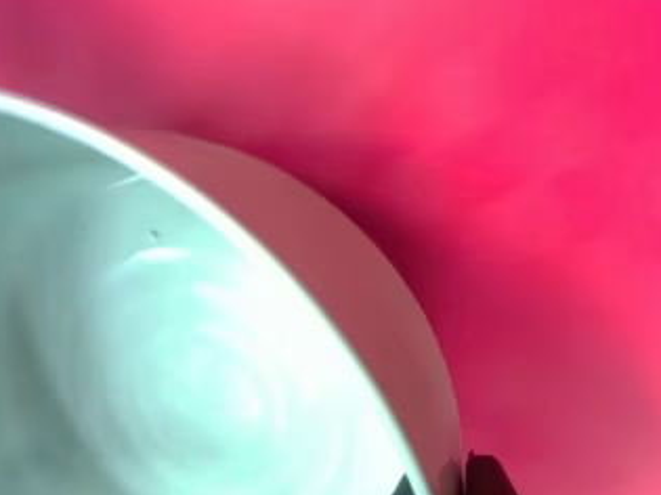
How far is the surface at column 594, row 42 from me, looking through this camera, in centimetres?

10.4

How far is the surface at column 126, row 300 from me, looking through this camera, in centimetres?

14.0

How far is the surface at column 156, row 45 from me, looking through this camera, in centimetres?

12.9

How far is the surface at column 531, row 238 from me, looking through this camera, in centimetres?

11.5

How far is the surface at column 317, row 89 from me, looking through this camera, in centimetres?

12.1

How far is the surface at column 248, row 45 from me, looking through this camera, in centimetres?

12.3

